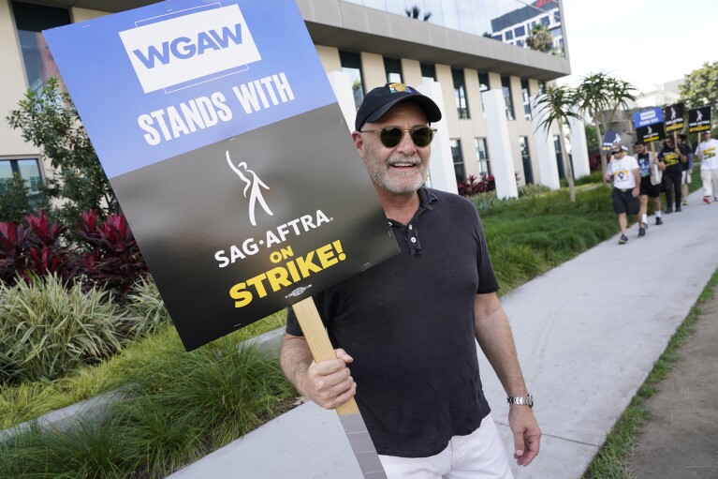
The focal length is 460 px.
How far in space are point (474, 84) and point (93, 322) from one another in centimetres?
2268

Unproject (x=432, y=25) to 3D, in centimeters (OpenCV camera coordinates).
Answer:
(299, -862, 1877)

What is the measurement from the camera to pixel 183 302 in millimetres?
1180

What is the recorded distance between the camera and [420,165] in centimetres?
168

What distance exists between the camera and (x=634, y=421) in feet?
10.1

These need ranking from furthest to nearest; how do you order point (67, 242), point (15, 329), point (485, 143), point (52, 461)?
point (485, 143) → point (67, 242) → point (15, 329) → point (52, 461)

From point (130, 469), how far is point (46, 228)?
4.12 m

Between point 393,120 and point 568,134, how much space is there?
29.2 meters

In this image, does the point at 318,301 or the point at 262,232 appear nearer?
the point at 262,232

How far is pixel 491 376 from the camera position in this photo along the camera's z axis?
399 cm

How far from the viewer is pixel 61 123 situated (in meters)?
7.56

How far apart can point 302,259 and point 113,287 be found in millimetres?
5264

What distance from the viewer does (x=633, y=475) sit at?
2.60 meters

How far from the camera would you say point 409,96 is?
162 cm

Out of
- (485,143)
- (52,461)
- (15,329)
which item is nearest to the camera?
(52,461)

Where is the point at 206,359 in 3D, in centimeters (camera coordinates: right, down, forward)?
(-117, 92, 358)

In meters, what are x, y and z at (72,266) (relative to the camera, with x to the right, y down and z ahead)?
(-3.56, 0.34, 5.78)

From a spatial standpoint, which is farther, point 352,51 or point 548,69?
point 548,69

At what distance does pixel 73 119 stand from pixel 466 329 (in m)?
8.45

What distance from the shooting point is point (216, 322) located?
1.21m

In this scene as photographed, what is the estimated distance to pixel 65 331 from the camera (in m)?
4.32

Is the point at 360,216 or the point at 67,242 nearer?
the point at 360,216

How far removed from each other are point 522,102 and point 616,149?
20.3m
